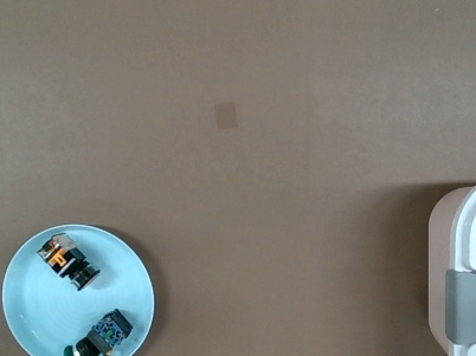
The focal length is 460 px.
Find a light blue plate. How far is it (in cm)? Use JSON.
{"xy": [49, 316], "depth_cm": 56.4}
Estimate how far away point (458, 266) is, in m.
0.400
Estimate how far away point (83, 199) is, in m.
0.552
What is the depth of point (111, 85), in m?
0.536
